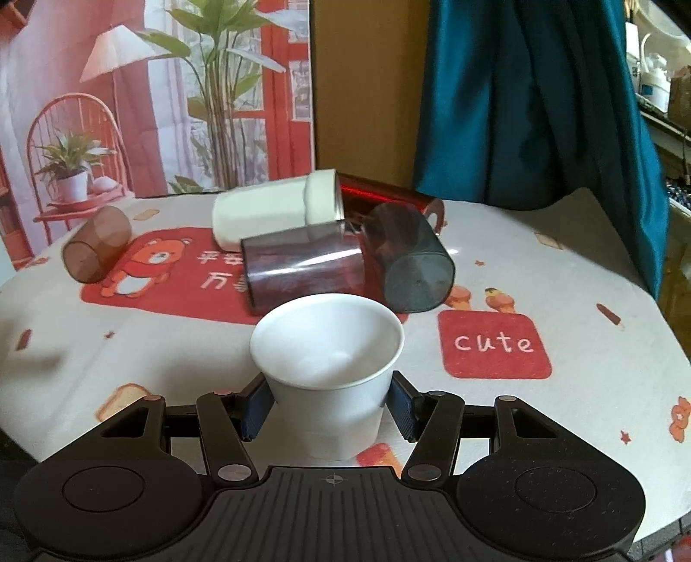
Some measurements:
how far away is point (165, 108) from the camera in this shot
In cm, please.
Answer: 57.3
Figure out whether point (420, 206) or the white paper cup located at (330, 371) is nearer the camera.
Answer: white paper cup located at (330, 371)
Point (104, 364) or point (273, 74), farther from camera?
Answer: point (273, 74)
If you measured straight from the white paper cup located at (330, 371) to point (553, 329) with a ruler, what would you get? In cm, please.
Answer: 22.0
